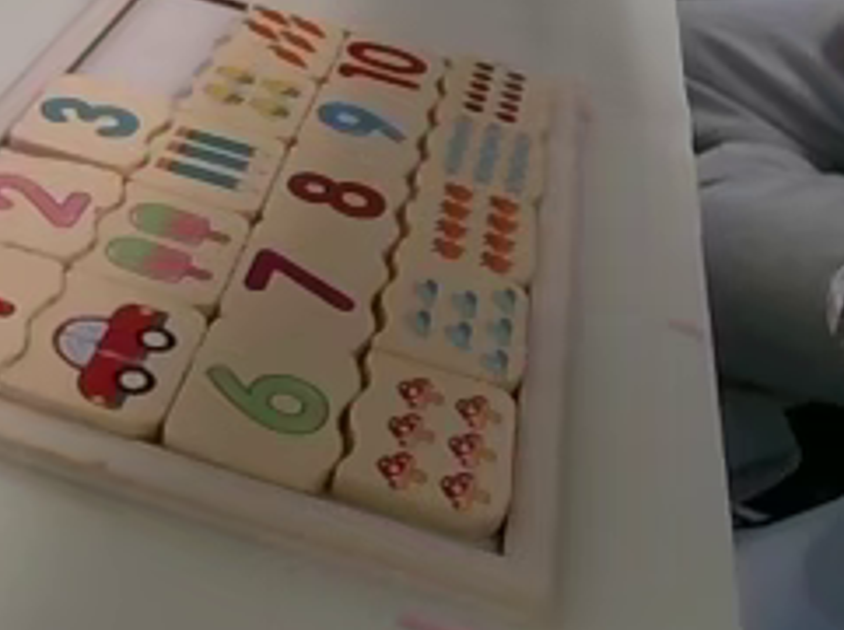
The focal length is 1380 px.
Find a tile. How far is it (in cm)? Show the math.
Position in the image: (267, 397)
Endpoints: (189, 375), (342, 426)
Size in the image = √((342 - 189)² + (426 - 375)²) = 161 px
Actual size ≈ 2.7 cm
Distance = focal length · actual size / size in the image = 1380 · 2.7 / 161 = 23.1 cm
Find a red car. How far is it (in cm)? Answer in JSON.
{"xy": [113, 351], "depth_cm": 23.3}
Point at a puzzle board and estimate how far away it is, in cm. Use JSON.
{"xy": [236, 274], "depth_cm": 26.0}
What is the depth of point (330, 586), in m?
0.201
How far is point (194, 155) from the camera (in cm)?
29.7
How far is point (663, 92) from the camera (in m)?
0.397
